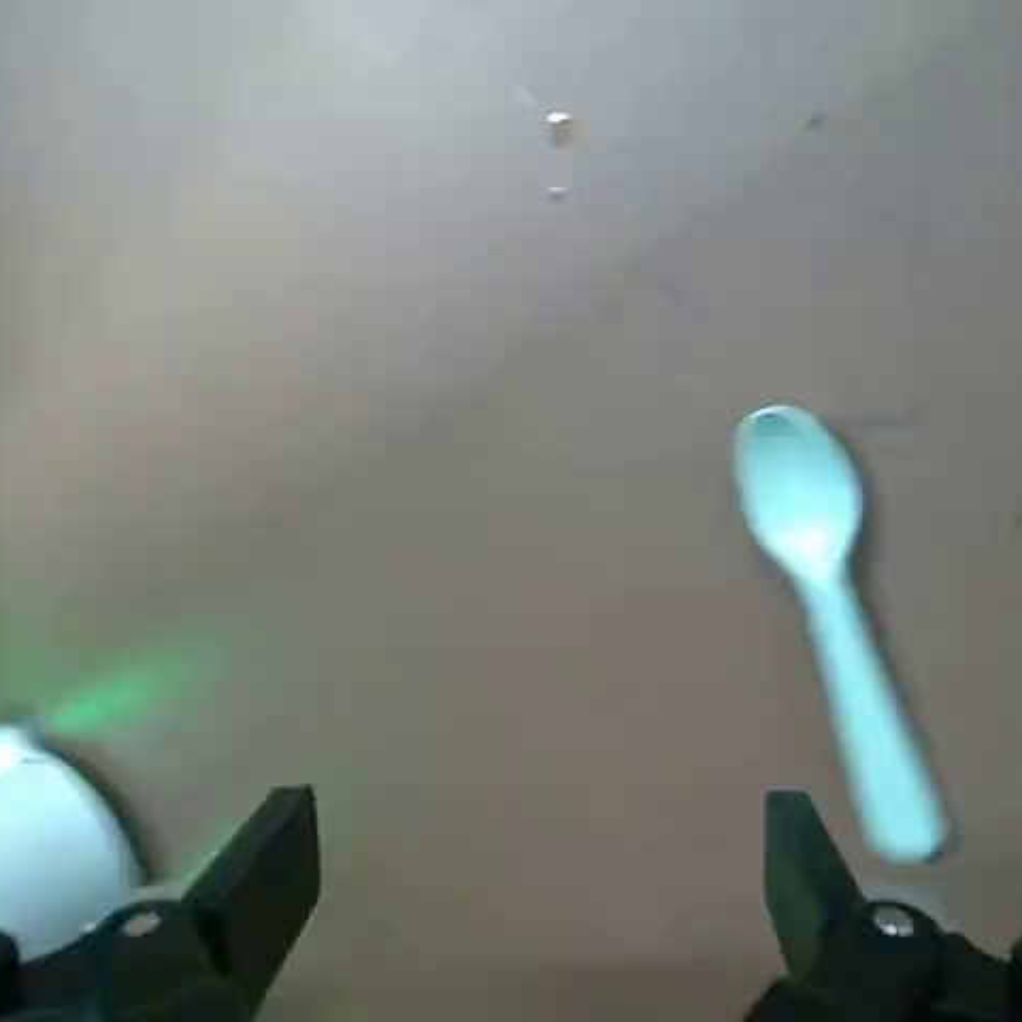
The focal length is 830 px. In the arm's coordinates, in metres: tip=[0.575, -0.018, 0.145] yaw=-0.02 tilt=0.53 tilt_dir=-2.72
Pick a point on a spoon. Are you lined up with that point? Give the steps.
Spoon: at (833, 616)
Where the gripper would land: (767, 555)
Gap right in the picture ≈ 0.024 m
Gap up in the picture ≈ -0.015 m
Picture right, in the arm's axes = (cos(yaw), sin(yaw)) = (cos(-0.02), sin(-0.02)) = (1.000, -0.020)
Picture up, in the arm's axes = (-sin(yaw), cos(yaw)) = (0.020, 1.000)
Move = gap right * picture right + gap up * picture up = 0.024 * (1.000, -0.020) + (-0.015) * (0.020, 1.000) = (0.024, -0.015) m
Goal = tip + move = (0.575, -0.018) + (0.024, -0.015) = (0.599, -0.033) m
Length of the move = sqrt(0.024^2 + (-0.015)^2) = 0.028 m
Lined up (within 0.02 m)? 0.028 >= 0.02, so no
